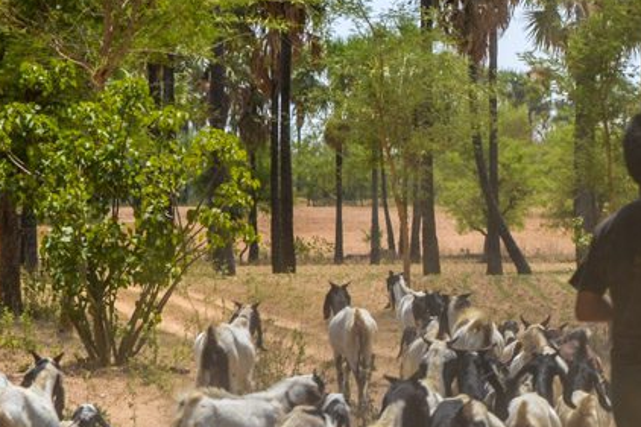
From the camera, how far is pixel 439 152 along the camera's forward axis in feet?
115

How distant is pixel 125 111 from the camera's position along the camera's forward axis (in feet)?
58.4

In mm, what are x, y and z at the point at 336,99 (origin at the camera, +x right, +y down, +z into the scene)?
(398, -2734, 34081)

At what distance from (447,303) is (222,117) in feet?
55.7

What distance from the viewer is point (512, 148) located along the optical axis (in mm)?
66442

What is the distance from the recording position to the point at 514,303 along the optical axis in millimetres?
28722

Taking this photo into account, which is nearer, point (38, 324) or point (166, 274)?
point (166, 274)

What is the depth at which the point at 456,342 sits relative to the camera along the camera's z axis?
1530 cm

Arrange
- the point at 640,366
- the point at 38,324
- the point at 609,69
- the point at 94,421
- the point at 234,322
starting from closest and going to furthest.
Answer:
the point at 640,366 → the point at 94,421 → the point at 234,322 → the point at 38,324 → the point at 609,69

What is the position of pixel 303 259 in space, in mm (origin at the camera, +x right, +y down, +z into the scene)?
(-680, 1812, 55640)

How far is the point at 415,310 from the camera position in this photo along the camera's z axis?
19.8 metres

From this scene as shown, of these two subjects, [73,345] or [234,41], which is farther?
[234,41]

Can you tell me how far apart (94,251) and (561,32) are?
36.6 meters

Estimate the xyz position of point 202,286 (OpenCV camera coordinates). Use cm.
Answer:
(-250, 157, 3014)

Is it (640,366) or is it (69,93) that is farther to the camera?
(69,93)

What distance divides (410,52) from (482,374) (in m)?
21.9

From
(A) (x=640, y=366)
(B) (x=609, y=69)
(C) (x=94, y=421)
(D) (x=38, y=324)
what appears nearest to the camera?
(A) (x=640, y=366)

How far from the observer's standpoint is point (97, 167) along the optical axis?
55.1 ft

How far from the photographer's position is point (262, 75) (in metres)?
44.0

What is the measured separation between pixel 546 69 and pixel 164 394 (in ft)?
78.8

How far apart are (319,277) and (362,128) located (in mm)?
3753

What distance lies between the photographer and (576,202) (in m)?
54.2

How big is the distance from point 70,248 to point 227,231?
182cm
